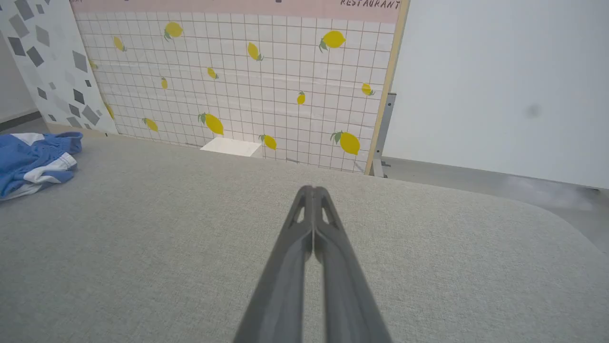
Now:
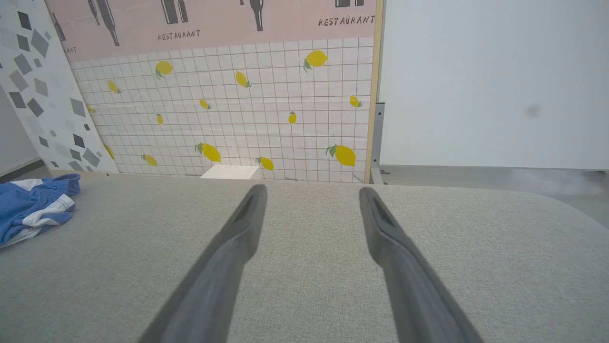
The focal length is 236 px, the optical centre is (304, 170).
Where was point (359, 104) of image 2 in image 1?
[371, 92]
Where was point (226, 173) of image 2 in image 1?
[227, 147]
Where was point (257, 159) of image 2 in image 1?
[260, 136]
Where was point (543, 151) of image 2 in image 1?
[543, 162]
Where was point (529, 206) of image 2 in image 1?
[528, 217]
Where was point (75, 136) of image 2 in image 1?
[75, 91]
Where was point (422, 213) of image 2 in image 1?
[424, 212]
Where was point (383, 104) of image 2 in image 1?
[395, 95]
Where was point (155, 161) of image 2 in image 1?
[156, 126]
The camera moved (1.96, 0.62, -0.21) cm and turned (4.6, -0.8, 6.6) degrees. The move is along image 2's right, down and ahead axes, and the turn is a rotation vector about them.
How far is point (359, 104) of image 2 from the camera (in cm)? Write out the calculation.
Match in image 1: (371, 92)
Lens distortion: small
Without the rotation = (371, 92) rotated by (-4.6, 0.8, -6.6) degrees = (365, 105)
Disparity in x = 365 − 359 = 6 px, too small to triangulate
Depth by eye ≈ 83.6 cm
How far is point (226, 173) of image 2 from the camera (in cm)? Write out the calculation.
Match in image 1: (227, 147)
Lens distortion: small
Without the rotation = (227, 147) rotated by (-4.6, 0.8, -6.6) degrees = (230, 175)
Disparity in x = 230 − 226 = 4 px, too small to triangulate
Depth by eye ≈ 99.5 cm
